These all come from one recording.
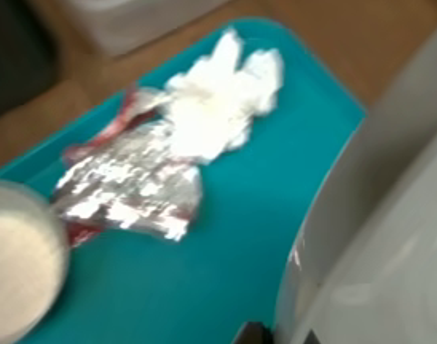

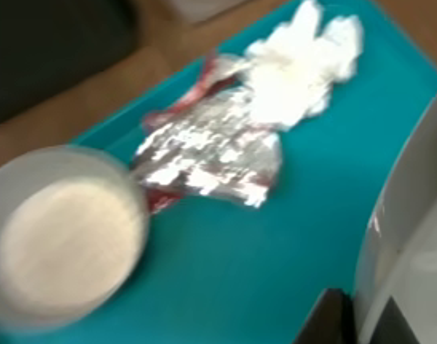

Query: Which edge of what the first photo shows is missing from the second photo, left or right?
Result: Right.
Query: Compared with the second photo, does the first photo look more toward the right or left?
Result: Right.
